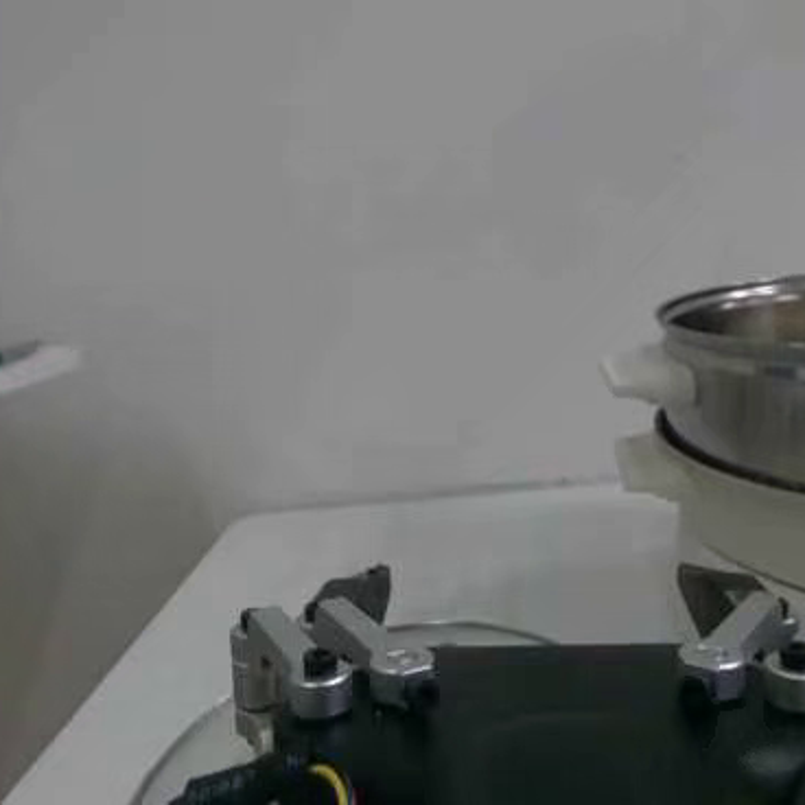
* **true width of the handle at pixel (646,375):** 53 mm
